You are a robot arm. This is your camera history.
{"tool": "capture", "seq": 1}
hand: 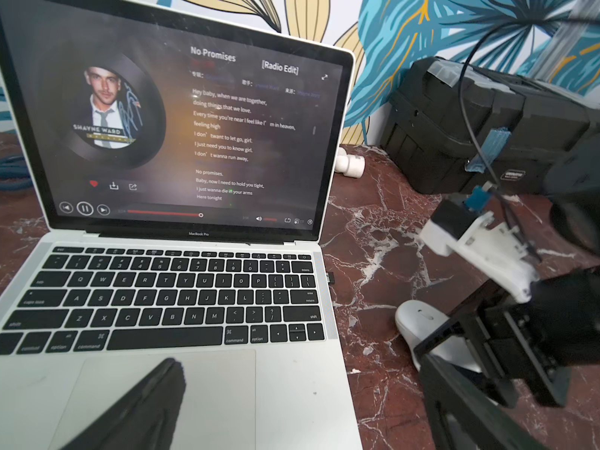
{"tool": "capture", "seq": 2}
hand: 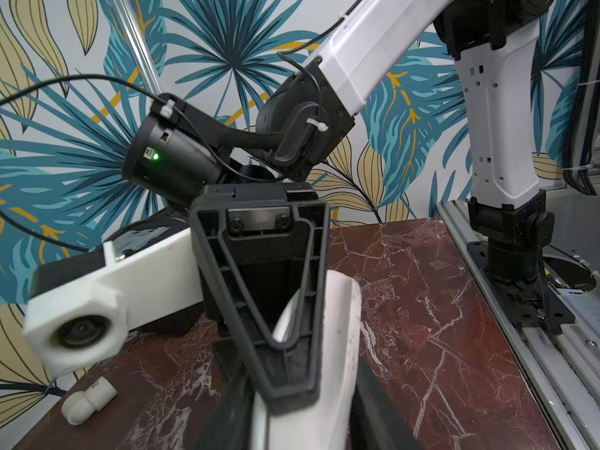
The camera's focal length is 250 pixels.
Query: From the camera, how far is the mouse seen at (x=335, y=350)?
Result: 7.9 cm.
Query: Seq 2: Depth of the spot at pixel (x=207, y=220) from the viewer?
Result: Close to 11.0 cm.
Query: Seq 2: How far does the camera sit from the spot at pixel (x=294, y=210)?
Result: I'd estimate 11.6 cm.
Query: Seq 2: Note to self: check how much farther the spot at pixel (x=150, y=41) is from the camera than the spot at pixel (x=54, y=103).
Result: It's 18.3 cm farther away.
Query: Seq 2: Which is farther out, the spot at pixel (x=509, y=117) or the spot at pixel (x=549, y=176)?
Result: Looks like the spot at pixel (x=549, y=176).
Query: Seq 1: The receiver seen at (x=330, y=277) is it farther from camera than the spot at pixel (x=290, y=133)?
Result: yes
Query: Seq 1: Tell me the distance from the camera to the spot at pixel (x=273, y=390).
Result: Roughly 21.7 cm from the viewpoint.
